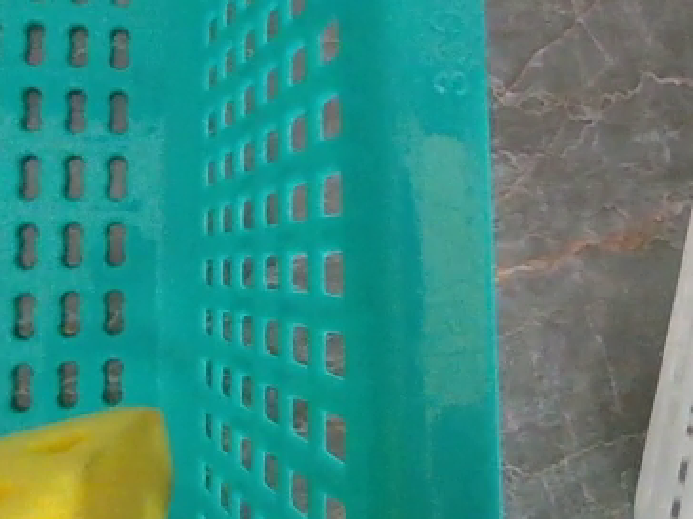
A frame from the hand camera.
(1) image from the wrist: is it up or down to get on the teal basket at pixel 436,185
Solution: up
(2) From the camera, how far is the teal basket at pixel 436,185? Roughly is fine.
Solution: around 3 inches
